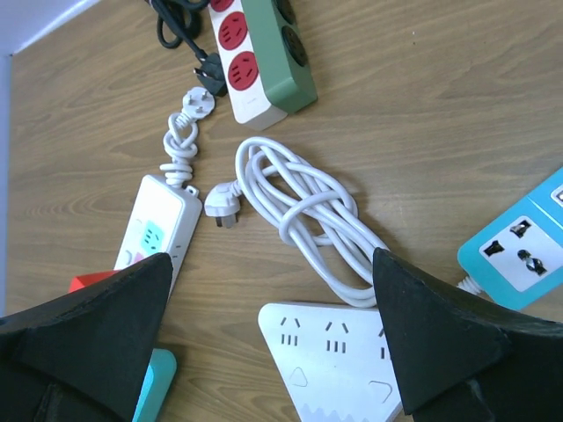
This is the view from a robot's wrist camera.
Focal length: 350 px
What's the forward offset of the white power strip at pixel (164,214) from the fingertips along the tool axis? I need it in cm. 15.9 centimeters
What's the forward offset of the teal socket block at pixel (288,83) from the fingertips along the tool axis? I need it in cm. 17.8 centimeters
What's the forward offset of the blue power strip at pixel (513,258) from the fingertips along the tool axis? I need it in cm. 2.9 centimeters
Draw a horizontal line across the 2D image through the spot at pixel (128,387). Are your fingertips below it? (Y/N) N
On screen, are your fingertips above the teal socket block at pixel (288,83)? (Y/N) N
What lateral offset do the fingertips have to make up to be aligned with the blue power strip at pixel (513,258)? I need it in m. Right by 0.143 meters
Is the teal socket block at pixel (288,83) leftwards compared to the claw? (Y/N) N
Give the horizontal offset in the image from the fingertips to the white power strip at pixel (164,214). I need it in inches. Left by 4.8 inches
